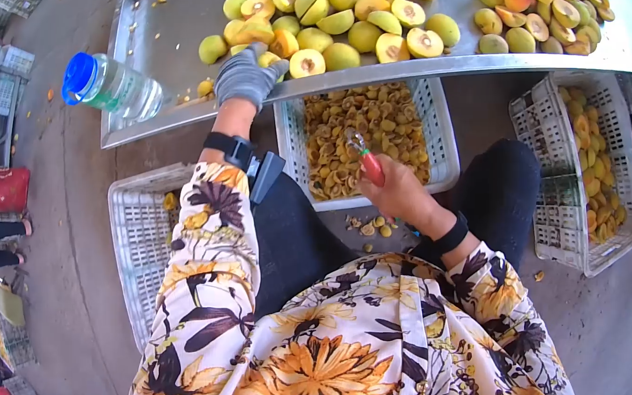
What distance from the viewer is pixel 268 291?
443 millimetres

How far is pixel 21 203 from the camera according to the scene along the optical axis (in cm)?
102.5

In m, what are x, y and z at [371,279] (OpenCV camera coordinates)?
(0.075, 0.108, 0.364)

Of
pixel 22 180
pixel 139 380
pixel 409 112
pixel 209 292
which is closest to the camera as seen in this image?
pixel 139 380

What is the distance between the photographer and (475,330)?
0.869 ft

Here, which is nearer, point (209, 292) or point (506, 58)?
point (209, 292)

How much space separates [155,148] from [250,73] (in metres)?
0.79

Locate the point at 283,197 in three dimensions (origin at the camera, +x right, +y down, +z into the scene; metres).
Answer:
(-0.053, 0.000, 0.465)

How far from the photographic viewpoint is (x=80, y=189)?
99.8 cm

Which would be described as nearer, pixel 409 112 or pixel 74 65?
pixel 74 65

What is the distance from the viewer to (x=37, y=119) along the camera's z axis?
3.500 ft

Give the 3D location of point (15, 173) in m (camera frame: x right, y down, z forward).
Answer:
(-1.654, -0.105, 0.929)

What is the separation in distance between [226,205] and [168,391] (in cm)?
19.6

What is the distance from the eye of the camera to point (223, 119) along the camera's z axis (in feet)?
1.06

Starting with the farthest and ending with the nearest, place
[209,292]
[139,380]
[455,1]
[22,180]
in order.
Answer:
[22,180] > [455,1] > [209,292] > [139,380]

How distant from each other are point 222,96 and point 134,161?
0.86m

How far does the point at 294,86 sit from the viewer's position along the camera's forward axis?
1.335 feet

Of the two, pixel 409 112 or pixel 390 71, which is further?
pixel 409 112

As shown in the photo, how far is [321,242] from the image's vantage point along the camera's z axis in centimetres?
48.6

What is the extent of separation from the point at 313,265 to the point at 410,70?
334mm

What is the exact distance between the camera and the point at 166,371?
17.1 centimetres

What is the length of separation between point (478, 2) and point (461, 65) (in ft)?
0.71

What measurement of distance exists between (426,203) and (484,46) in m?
0.32
